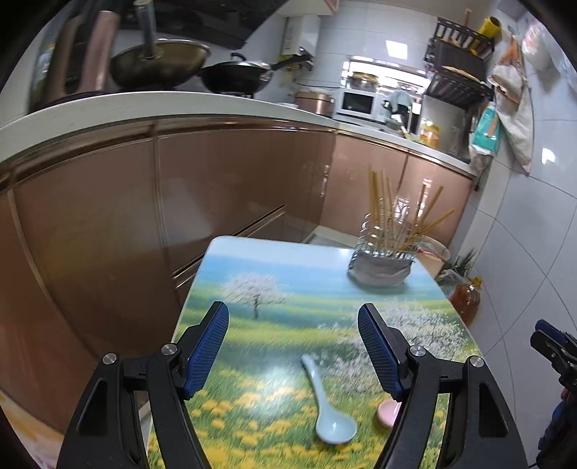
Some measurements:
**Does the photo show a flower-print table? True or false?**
True

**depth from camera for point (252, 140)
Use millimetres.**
Roughly 533 mm

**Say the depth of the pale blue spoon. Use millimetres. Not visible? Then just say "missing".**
Roughly 231 mm

